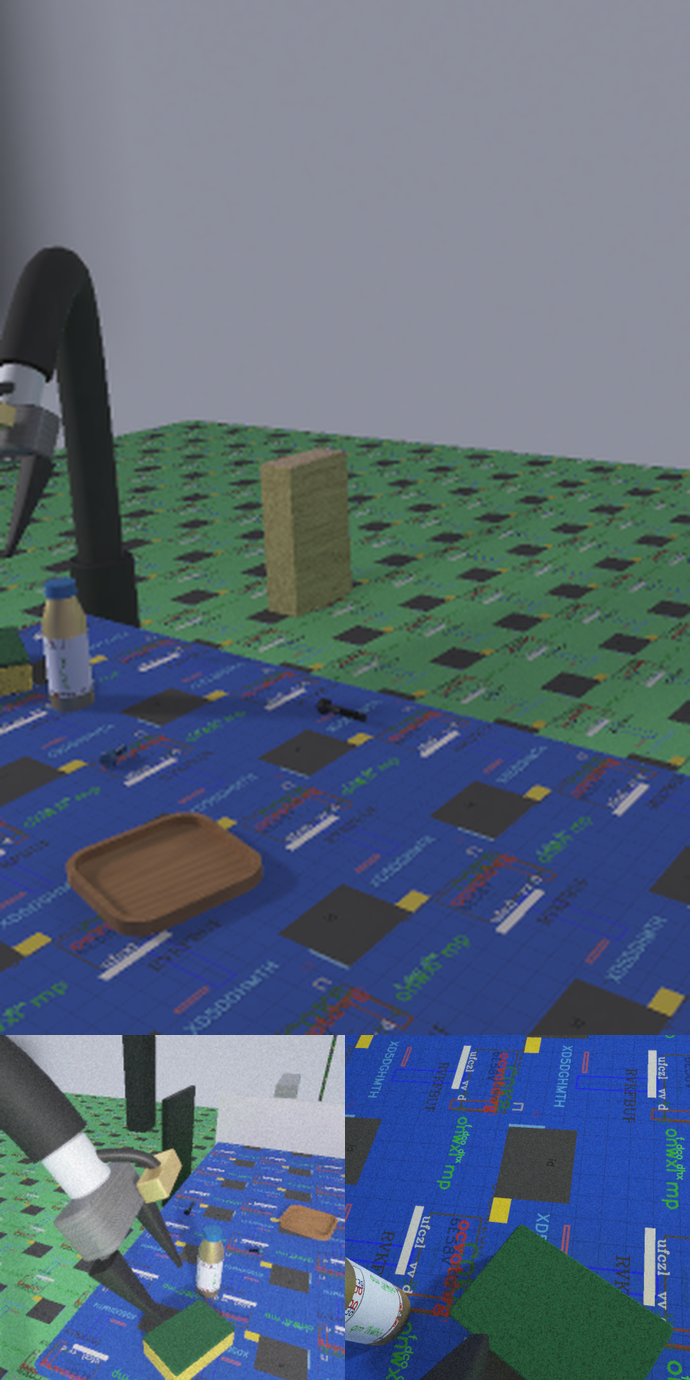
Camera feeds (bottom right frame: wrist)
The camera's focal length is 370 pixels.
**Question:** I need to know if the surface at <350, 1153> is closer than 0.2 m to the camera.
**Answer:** no

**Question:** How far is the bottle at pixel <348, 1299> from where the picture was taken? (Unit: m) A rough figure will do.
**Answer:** 0.20 m

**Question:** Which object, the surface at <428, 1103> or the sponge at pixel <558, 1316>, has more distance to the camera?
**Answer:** the surface at <428, 1103>

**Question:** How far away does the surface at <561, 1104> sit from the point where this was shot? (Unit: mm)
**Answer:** 334 mm

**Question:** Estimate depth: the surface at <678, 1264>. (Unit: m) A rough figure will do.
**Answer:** 0.26 m

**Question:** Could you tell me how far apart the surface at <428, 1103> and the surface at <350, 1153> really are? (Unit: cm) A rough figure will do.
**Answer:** 8 cm

